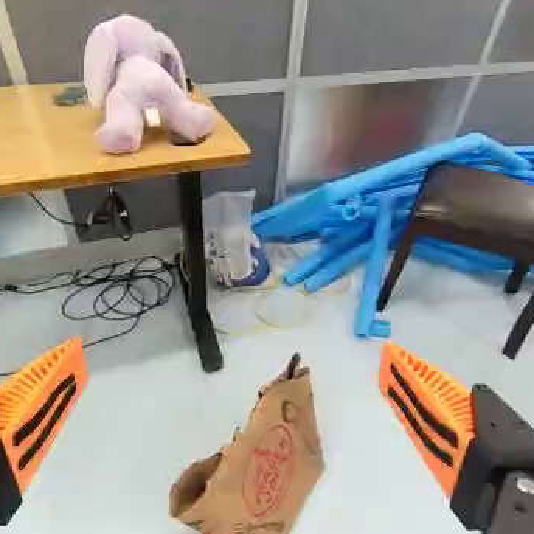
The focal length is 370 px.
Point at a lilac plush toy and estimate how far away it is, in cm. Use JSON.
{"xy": [131, 89], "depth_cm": 70.2}
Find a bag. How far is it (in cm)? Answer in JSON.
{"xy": [269, 480], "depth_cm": 77.9}
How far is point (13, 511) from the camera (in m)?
0.12
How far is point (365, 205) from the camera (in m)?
1.46
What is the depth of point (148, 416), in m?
1.05
